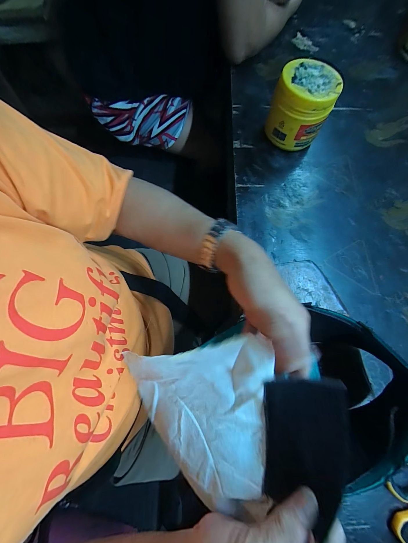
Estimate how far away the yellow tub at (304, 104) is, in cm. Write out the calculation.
Endpoints: (321, 61), (278, 147)
Physical size ≈ 15.9 cm
Apparent size = √((321 − 278)² + (147 − 61)²) = 96 px
Focal length ≈ 220 px
Depth = focal length × physical size / apparent size = 220 × 15.9 / 96 = 36.4 cm
